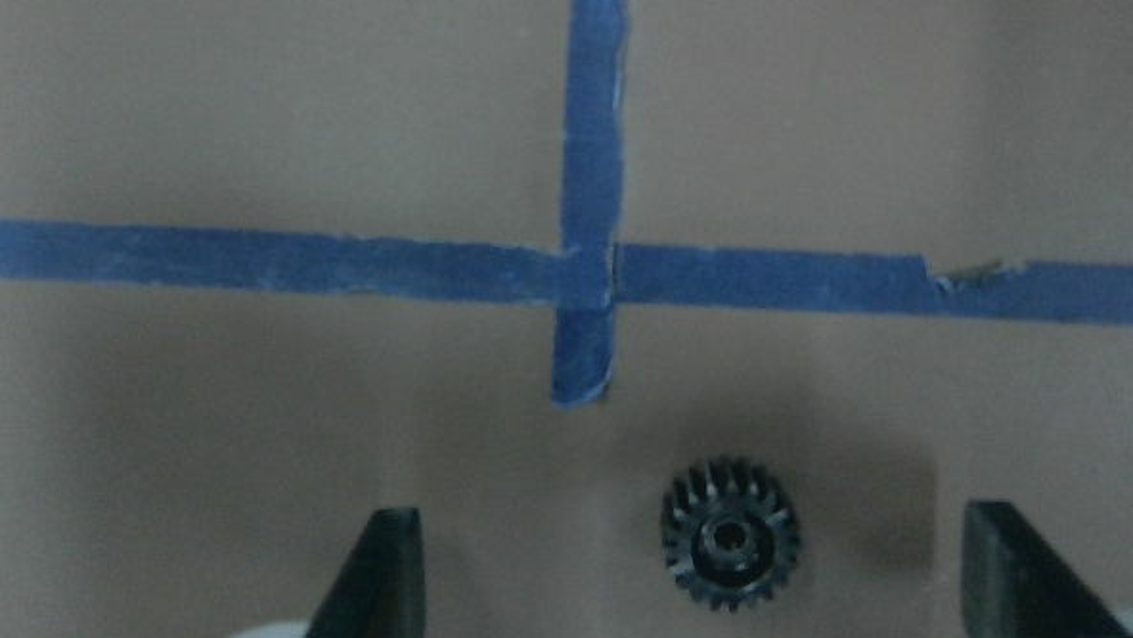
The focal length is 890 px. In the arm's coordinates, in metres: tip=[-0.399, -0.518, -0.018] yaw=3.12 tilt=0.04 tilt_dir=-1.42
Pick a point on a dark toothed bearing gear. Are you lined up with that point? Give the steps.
Dark toothed bearing gear: at (732, 535)
Spot straight below the gripper: (686, 523)
Error right in the image ≈ 0.007 m
Error up in the image ≈ 0.004 m
Image right, in the arm's axes = (cos(yaw), sin(yaw)) = (cos(3.12), sin(3.12)) = (-1.000, 0.022)
Image up, in the arm's axes = (-sin(yaw), cos(yaw)) = (-0.022, -1.000)
Move = error right * image right + error up * image up = 0.007 * (-1.000, 0.022) + 0.004 * (-0.022, -1.000) = (-0.007, -0.004) m
Goal = tip + move = (-0.399, -0.518) + (-0.007, -0.004) = (-0.406, -0.522) m
Length of the move = sqrt((-0.007)^2 + (-0.004)^2) = 0.008 m
Lined up (within 0.02 m)? 0.008 < 0.02, so yes
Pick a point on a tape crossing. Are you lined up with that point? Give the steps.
Tape crossing: at (590, 269)
Spot straight below the gripper: (686, 523)
Error right in the image ≈ -0.015 m
Error up in the image ≈ 0.049 m
Image right, in the arm's axes = (cos(yaw), sin(yaw)) = (cos(3.12), sin(3.12)) = (-1.000, 0.022)
Image up, in the arm's axes = (-sin(yaw), cos(yaw)) = (-0.022, -1.000)
Move = error right * image right + error up * image up = -0.015 * (-1.000, 0.022) + 0.049 * (-0.022, -1.000) = (0.014, -0.049) m
Goal = tip + move = (-0.399, -0.518) + (0.014, -0.049) = (-0.385, -0.567) m
Length of the move = sqrt(0.014^2 + (-0.049)^2) = 0.051 m
Lined up (within 0.02 m)? 0.051 >= 0.02, so no
